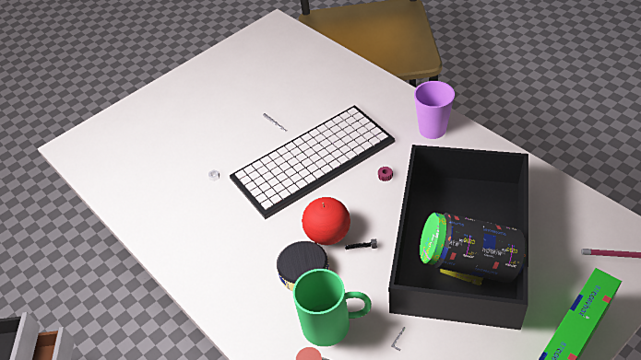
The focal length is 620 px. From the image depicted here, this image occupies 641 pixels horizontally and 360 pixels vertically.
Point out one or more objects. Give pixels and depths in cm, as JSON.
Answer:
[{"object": "jar", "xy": [473, 247], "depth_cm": 89.4}, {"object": "cup", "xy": [433, 116], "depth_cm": 115.2}, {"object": "mug", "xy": [323, 297], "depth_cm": 97.1}, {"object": "keyboard", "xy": [310, 160], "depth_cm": 118.0}]

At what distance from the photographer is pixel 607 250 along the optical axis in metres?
0.987

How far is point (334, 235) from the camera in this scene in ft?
3.348

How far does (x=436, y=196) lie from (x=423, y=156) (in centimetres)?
7.5

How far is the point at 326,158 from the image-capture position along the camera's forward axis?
1.179 m

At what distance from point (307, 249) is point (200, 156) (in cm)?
35.0

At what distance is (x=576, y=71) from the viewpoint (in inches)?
99.84

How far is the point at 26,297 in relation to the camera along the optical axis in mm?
2075

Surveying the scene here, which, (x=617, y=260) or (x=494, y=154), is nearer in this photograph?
(x=617, y=260)

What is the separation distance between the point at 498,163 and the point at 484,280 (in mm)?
219

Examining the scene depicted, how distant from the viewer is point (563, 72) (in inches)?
100.02

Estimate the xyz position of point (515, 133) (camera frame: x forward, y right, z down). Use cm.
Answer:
(233.7, 74.0, -17.5)

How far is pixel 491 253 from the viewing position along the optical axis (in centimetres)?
89.7

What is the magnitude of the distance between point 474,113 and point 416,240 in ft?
4.921

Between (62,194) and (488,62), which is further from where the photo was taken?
(488,62)

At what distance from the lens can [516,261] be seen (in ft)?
2.957

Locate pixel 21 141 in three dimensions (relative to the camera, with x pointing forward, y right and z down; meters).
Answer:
(2.604, -1.237, -0.160)
